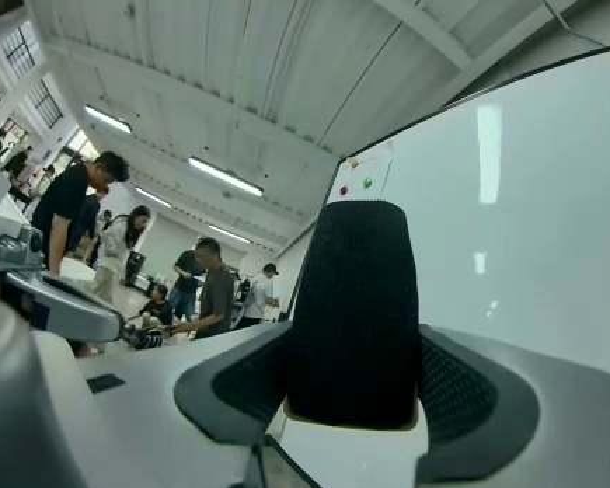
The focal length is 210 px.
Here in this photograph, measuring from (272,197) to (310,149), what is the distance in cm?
176.4

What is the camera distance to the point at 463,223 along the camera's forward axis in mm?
284

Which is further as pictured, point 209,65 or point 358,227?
point 209,65

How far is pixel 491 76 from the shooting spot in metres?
0.808

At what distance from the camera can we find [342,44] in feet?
3.883

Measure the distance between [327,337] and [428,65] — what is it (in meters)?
1.860

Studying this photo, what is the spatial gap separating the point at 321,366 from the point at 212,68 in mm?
2700

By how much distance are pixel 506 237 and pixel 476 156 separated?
188 mm

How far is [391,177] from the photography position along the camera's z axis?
18.96 inches

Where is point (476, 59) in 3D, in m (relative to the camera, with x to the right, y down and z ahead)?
(1.017, -1.158, 0.740)

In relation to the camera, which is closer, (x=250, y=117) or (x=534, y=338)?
(x=534, y=338)

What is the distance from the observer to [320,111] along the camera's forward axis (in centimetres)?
187.3

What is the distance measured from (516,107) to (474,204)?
25.4 cm

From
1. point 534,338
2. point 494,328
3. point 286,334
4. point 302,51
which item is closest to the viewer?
point 286,334

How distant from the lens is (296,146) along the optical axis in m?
2.332

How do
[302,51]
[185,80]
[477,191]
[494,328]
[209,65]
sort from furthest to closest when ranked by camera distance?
[185,80]
[209,65]
[302,51]
[477,191]
[494,328]

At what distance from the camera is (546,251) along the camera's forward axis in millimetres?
164

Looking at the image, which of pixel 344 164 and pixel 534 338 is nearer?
pixel 534 338

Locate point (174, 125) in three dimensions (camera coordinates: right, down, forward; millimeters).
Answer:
(-2108, -1732, 2859)

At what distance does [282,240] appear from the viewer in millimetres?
5998

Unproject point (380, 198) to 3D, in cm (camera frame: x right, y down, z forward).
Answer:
(18.3, -11.0, 48.4)

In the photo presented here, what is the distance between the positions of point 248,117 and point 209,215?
169.06 inches

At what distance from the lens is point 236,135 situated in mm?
2641
